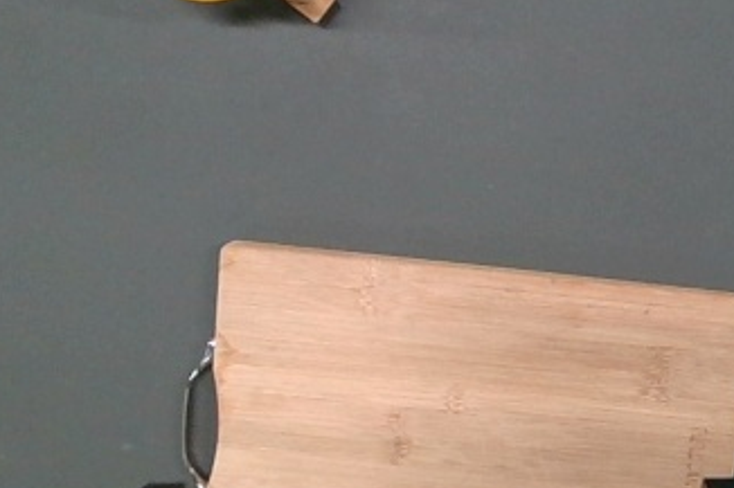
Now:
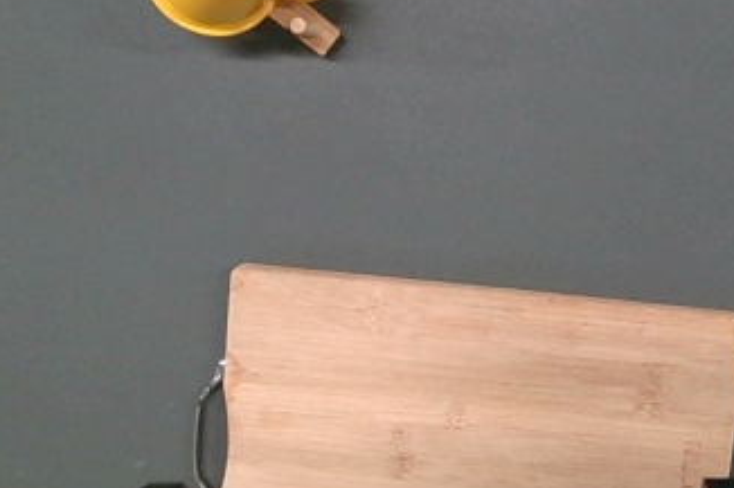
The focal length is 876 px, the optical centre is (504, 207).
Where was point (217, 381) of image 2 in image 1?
[206, 362]
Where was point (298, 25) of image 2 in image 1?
out of view
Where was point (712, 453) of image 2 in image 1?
[719, 439]
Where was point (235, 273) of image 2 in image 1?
[225, 250]
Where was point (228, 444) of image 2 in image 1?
[218, 427]
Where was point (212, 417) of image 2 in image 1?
[202, 399]
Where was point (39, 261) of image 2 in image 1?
[20, 237]
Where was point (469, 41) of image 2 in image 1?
[470, 9]
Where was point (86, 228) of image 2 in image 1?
[69, 202]
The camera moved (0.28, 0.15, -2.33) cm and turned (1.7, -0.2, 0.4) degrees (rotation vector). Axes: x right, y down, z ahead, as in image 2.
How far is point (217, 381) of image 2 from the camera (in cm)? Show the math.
Same point in image 1: (206, 362)
Lens distortion: small
Without the rotation = (206, 362) rotated by (-1.7, 0.2, -0.4) degrees = (209, 391)
Shift in y = 391 - 381 = 10 px
Pixels from centre = 391 - 207 = 184 px
Depth = (focal length * move down - pixels from centre * move ahead) / shift = (876 * 0.15 - 184 * (-2.33)) / 10 = (131.4 - (-428.72)) / 10 = 560.12 / 10 = 56.0 cm
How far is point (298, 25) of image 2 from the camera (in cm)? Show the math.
Same point in image 1: out of view, so can't triangulate
Estimated depth: about 49.1 cm
